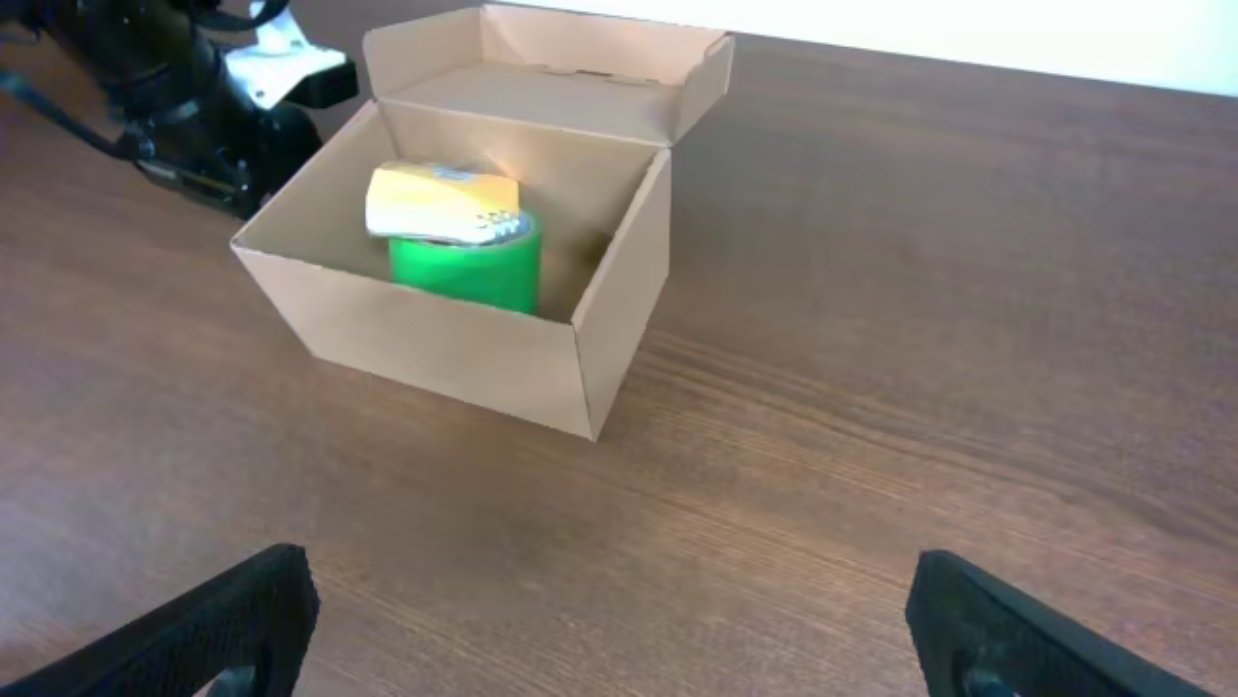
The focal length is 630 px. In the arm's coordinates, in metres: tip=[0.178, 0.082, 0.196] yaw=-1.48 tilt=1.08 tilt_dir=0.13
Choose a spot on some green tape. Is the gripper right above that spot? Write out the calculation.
Green tape: pixel (488, 273)
Going straight down, the gripper lands: below the picture
Gap right in the picture ≈ -0.080 m
Gap up in the picture ≈ 0.212 m
Picture right, in the arm's axes = (cos(yaw), sin(yaw)) = (cos(-1.48), sin(-1.48)) = (0.091, -0.996)
Picture up, in the arm's axes = (-sin(yaw), cos(yaw)) = (0.996, 0.091)
Move = gap right * picture right + gap up * picture up = -0.080 * (0.091, -0.996) + 0.212 * (0.996, 0.091) = (0.204, 0.099) m
Goal = tip + move = (0.178, 0.082) + (0.204, 0.099) = (0.382, 0.181) m
Length of the move = sqrt(0.204^2 + 0.099^2) = 0.227 m
Lined up (within 0.02 m)? 0.227 >= 0.02, so no
